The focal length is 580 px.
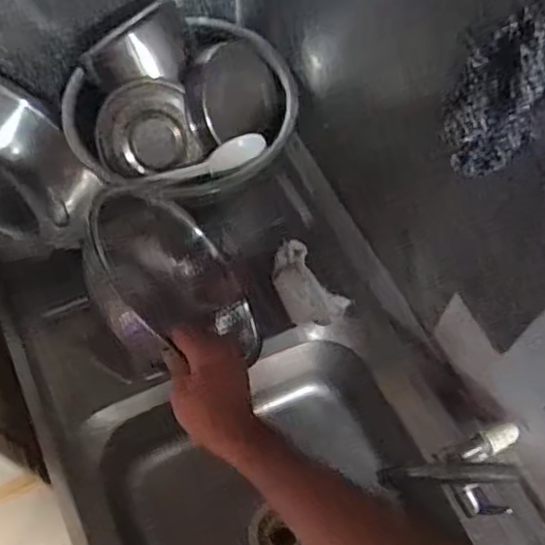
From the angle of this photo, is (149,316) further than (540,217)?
Yes

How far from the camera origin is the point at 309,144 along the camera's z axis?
3.083ft

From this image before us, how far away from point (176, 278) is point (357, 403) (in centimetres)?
36.1

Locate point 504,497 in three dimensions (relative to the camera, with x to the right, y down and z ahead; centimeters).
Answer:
(29.7, 29.0, 72.8)

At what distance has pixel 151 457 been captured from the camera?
848mm

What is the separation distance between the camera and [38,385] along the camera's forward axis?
77.6 centimetres

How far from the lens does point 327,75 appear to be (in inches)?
33.42

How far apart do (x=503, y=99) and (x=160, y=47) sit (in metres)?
0.536

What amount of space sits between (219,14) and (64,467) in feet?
2.609

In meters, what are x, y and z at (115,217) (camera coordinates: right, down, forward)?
(-0.184, -0.060, 0.688)

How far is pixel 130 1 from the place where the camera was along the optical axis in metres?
0.973

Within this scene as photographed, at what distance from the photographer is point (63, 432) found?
0.742m

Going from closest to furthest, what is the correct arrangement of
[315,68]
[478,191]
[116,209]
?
[478,191], [116,209], [315,68]

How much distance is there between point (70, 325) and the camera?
2.763 ft

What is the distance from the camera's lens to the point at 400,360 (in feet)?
2.702

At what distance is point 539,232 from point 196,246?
38.0 centimetres

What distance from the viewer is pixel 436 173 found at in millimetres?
673

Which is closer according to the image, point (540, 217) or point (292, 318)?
point (540, 217)

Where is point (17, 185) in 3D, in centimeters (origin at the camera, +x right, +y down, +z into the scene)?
(-39.9, -13.1, 91.8)

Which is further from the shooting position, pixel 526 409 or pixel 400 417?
pixel 400 417

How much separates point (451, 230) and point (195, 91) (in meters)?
0.403

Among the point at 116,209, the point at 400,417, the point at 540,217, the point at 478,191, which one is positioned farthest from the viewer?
the point at 400,417

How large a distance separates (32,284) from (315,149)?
469 mm
